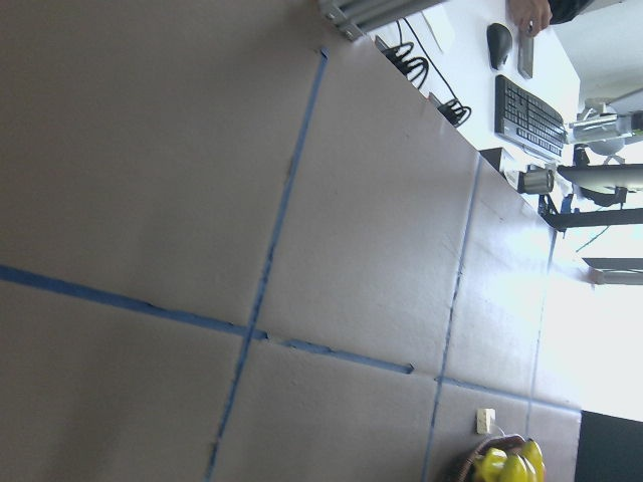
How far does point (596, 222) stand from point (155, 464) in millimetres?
1188

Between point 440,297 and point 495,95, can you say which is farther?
point 495,95

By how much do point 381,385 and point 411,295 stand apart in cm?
13.5

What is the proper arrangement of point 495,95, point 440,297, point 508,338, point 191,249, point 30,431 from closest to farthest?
point 30,431, point 191,249, point 440,297, point 508,338, point 495,95

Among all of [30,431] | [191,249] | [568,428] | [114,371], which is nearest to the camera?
[30,431]

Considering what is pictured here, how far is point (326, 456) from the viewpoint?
54.6 centimetres

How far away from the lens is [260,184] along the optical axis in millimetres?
478

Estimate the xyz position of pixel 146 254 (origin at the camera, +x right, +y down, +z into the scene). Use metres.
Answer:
(-0.147, 0.009, 0.391)

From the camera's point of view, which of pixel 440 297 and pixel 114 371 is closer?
pixel 114 371

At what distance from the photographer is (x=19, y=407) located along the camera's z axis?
1.064 ft

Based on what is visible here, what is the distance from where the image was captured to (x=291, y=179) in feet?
1.672

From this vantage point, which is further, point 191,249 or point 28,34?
point 191,249

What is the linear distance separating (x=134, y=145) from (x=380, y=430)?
46.7cm

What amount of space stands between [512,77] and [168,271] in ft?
3.488

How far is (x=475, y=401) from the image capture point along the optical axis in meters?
0.821

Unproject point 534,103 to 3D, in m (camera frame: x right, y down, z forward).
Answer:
(0.566, -0.372, 1.241)

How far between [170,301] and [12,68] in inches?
8.22

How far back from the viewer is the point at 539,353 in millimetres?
1044

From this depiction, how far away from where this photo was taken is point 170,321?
406 mm

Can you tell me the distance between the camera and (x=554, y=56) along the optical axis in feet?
4.531

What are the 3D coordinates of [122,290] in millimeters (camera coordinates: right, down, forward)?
(-161, 38, 376)

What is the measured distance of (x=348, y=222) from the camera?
0.576 m

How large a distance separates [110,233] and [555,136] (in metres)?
1.334
